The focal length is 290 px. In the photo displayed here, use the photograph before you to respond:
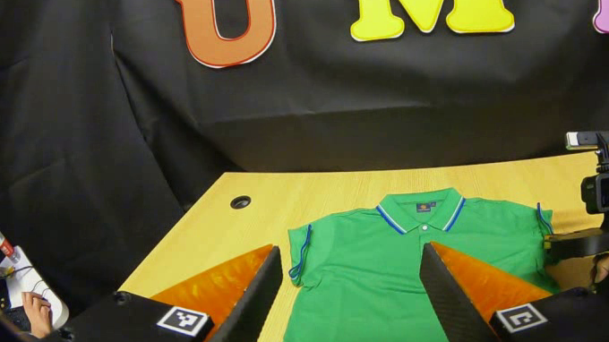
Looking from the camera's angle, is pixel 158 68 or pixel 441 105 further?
pixel 158 68

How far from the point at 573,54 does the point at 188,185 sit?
3.793 ft

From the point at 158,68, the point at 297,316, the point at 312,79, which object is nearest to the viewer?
the point at 297,316

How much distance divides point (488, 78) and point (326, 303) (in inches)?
21.80

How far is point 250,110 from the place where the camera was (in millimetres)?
690

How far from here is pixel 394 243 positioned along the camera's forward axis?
45.6 centimetres

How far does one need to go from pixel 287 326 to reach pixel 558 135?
70.4cm

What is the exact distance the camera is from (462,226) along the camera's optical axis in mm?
436

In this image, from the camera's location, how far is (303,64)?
0.591m

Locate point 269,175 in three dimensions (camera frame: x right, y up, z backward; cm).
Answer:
(-9.7, -1.4, -77.9)

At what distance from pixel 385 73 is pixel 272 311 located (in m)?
0.538

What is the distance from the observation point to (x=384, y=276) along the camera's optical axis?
1.314 feet

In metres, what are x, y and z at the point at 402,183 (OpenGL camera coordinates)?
(0.214, -0.036, -0.604)

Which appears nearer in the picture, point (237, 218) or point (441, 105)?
point (441, 105)

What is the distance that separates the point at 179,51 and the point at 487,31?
0.760 metres

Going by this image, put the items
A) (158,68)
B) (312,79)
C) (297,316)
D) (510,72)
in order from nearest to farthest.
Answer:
(297,316) → (510,72) → (312,79) → (158,68)

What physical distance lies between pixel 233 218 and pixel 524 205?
1.977 feet

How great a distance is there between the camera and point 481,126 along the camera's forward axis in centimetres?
52.6

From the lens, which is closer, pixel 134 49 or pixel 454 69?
pixel 454 69

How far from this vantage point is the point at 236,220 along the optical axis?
625 millimetres

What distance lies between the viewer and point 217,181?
80.7cm

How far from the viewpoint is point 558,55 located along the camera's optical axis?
369 millimetres

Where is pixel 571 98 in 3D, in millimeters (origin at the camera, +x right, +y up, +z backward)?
(573, 159, -399)
